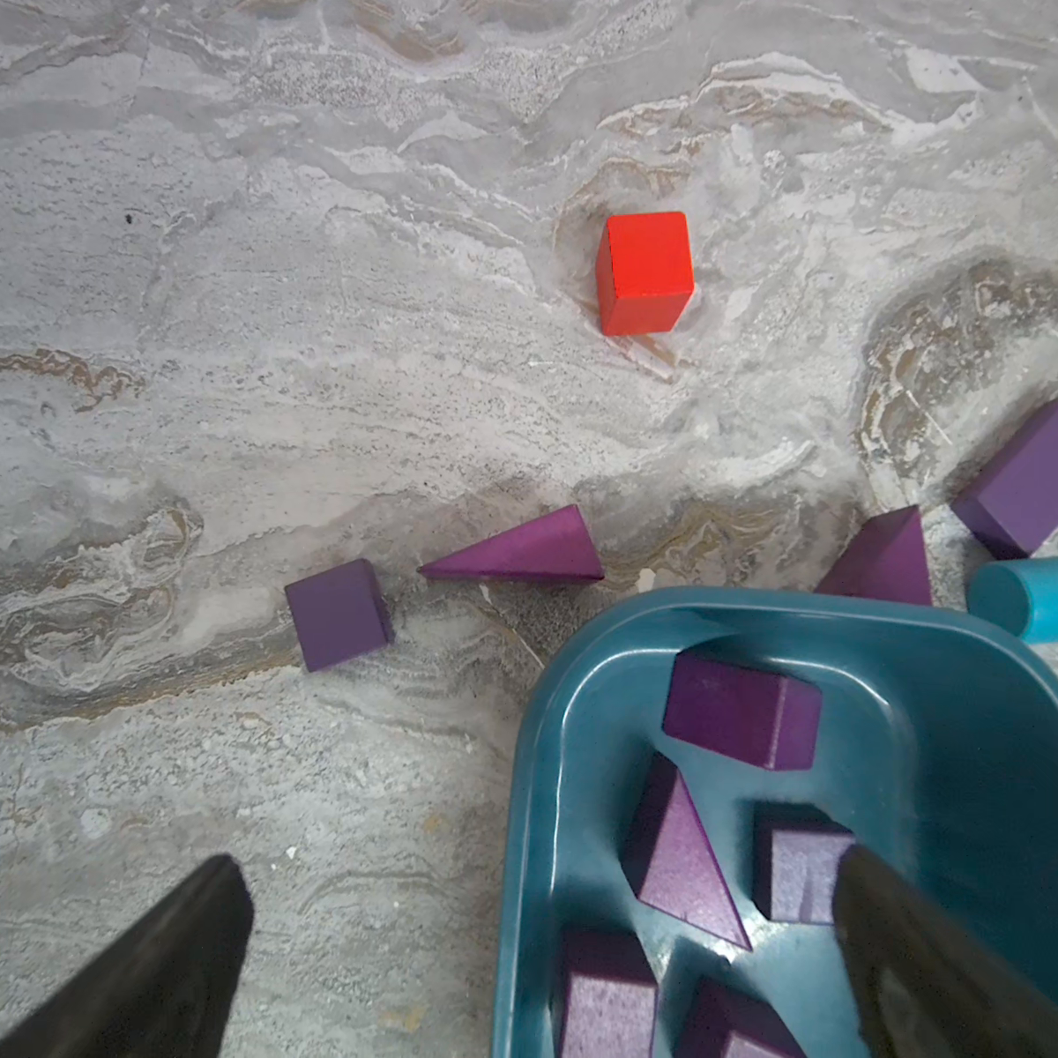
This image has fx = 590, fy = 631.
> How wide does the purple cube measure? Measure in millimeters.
31mm
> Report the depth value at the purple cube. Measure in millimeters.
206mm
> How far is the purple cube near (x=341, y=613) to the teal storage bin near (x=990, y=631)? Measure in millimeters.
199mm
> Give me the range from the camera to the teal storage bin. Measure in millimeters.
166mm
